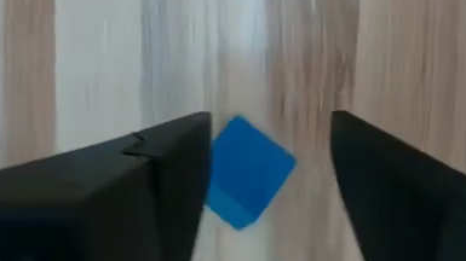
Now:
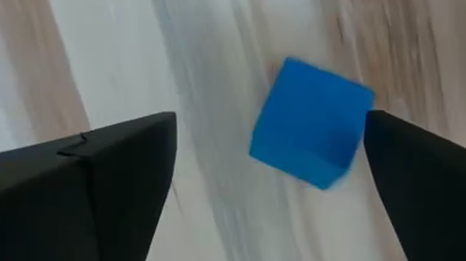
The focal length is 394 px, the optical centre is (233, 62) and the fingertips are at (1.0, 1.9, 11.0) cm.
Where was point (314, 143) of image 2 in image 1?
[237, 189]
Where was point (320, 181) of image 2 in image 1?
[236, 224]
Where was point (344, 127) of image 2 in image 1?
[265, 183]
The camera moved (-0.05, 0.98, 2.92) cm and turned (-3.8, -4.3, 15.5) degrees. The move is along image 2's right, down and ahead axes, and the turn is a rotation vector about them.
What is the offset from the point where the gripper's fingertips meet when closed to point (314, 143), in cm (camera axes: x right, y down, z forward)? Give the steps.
Same point in image 1: (237, 189)
Lens distortion: small
Corrected for the turn = (237, 189) rotated by (3.8, 4.3, -15.5) degrees = (296, 152)
Parallax in x = 296 - 314 = -18 px
Pixels from centre = 296 - 233 = 63 px
Depth = (focal length · move right - pixels from centre · move ahead) / parallax = (394 · (-0.05) - 63 · 2.92) / (-18) = (-19.7 - 183.96) / (-18) = -203.66 / (-18) = 11.3 cm
Right of the camera = (x - centre x) · depth / focal length = (314 - 233) · 11.3 / 394 = 2.3 cm
Down from the camera = (y - centre y) · depth / focal length = (143 - 62) · 11.3 / 394 = 2.3 cm
From the fingertips = (right, down, depth) - fingertips = (2.3, 2.3, 11.3) - (1.0, 1.9, 11.0) = (1.3, 0.4, 0.3) cm
Between the fingers? yes
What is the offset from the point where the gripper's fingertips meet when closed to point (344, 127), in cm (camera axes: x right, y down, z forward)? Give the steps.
Same point in image 1: (265, 183)
Lens distortion: small
Corrected for the turn = (265, 183) rotated by (3.8, 4.3, -15.5) degrees = (322, 140)
Parallax in x = 322 - 344 = -22 px
Pixels from centre = 322 - 233 = 89 px
Depth = (focal length · move right - pixels from centre · move ahead) / parallax = (394 · (-0.05) - 89 · 2.92) / (-22) = (-19.7 - 259.88) / (-22) = -279.58 / (-22) = 12.7 cm
Right of the camera = (x - centre x) · depth / focal length = (344 - 233) · 12.7 / 394 = 3.6 cm
Down from the camera = (y - centre y) · depth / focal length = (127 - 62) · 12.7 / 394 = 2.1 cm
From the fingertips = (right, down, depth) - fingertips = (3.6, 2.1, 12.7) - (1.0, 1.9, 11.0) = (2.6, 0.2, 1.7) cm
Between the fingers? no
